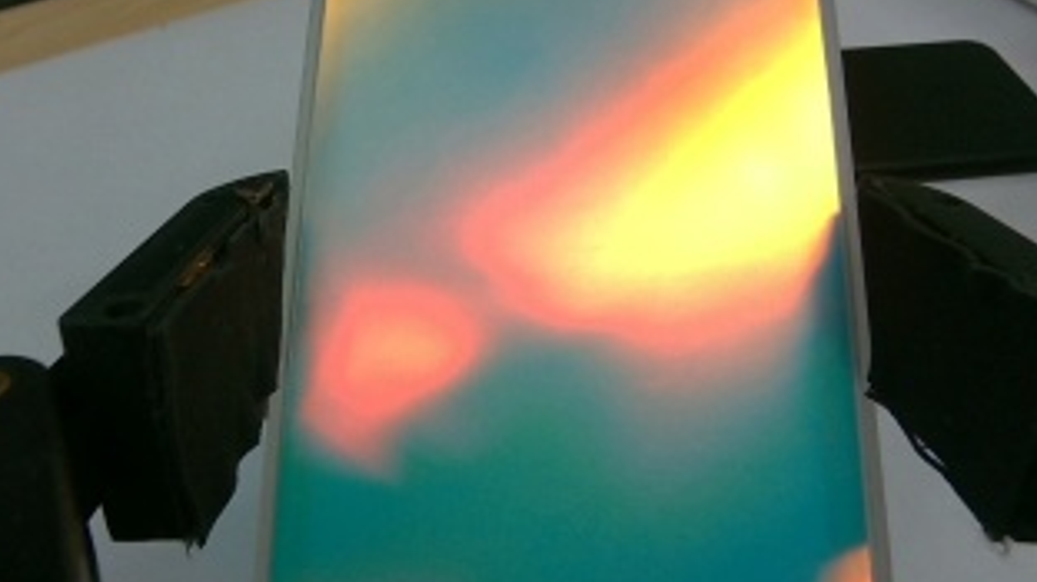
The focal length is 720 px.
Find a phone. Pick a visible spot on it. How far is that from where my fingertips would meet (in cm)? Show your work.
Where the fingertips would meet: pixel (563, 242), depth ≈ 11.4 cm
Phone: pixel (573, 407), depth ≈ 8.2 cm
Ahead = object depth - fingertip depth = 8.2 - 11.4 = -3.2 cm
Right of the fingertips ≈ -0.2 cm
Down from the fingertips ≈ 1.7 cm
Distance = √(ahead² + right² + down²) = √((-3.2)² + (-0.2)² + 1.7²) = 3.6 cm
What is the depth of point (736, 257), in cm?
8.5
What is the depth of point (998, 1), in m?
0.36
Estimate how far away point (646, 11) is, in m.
0.09
